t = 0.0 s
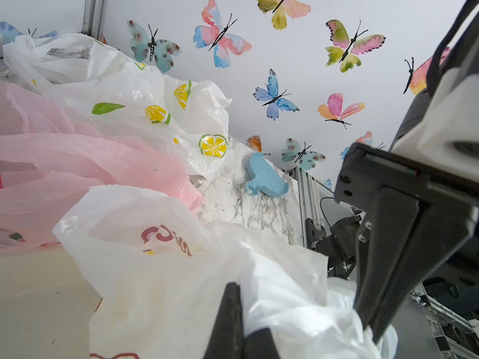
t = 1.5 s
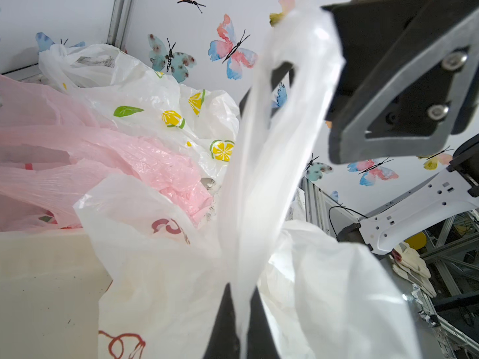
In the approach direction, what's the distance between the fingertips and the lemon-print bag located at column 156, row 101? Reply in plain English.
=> 37.3 cm from the fingertips.
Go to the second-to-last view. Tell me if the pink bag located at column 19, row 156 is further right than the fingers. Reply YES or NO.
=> NO
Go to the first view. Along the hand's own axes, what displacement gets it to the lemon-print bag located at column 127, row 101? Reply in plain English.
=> 19.3 cm left, 0.4 cm up and 34.1 cm forward in the gripper frame.
